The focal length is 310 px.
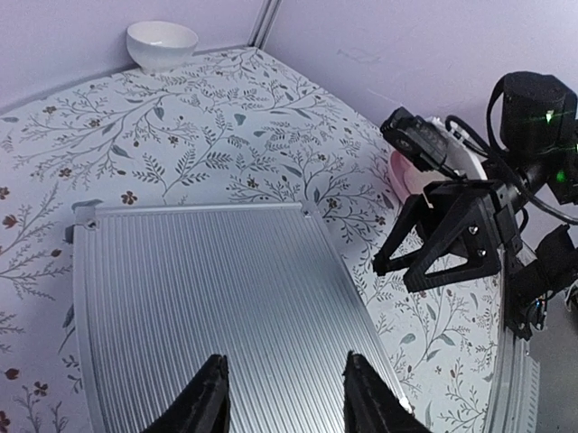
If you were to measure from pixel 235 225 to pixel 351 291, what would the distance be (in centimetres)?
10.5

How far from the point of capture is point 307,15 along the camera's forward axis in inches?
24.18

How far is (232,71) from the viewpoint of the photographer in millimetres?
528

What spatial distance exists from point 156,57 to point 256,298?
39.2cm

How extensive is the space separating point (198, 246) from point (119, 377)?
103 millimetres

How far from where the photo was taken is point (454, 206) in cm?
20.6

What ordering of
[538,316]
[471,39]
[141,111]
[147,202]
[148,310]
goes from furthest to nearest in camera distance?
1. [471,39]
2. [538,316]
3. [141,111]
4. [147,202]
5. [148,310]

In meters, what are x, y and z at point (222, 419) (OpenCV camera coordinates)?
(-0.020, 0.065, 0.081)

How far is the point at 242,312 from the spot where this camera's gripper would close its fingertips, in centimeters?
10.1

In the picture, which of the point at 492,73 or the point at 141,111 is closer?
the point at 141,111

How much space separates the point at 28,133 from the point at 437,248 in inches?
17.29

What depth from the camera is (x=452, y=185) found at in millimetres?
238

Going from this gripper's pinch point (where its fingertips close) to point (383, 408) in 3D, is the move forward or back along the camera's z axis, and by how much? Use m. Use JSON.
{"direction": "back", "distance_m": 0.033}

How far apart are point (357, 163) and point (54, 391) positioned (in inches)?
18.79

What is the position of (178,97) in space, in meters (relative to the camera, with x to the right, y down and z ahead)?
(-0.160, -0.170, 0.416)

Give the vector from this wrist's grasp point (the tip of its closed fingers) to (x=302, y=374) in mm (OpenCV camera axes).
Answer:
(10, 51, 83)

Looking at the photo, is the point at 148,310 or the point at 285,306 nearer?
the point at 148,310

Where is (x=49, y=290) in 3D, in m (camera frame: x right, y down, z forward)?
(-0.192, 0.064, 0.193)

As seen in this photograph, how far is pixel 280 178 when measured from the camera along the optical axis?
0.385 meters

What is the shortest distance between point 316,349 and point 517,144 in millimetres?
234

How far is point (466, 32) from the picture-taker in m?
0.460

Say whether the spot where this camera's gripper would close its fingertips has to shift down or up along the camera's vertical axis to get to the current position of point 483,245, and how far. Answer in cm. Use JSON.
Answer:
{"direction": "up", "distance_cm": 2.7}

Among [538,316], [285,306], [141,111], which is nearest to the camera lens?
[285,306]

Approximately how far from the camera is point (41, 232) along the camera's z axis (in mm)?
217

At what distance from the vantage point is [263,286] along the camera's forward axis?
208 millimetres

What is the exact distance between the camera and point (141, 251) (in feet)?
0.615

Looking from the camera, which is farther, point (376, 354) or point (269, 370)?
point (376, 354)
